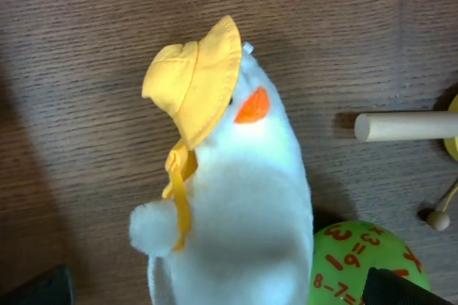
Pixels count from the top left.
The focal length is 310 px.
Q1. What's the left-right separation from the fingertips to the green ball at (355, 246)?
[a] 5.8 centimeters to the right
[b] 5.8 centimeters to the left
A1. [a]

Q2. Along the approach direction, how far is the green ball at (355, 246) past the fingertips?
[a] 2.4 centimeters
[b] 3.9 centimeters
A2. [b]

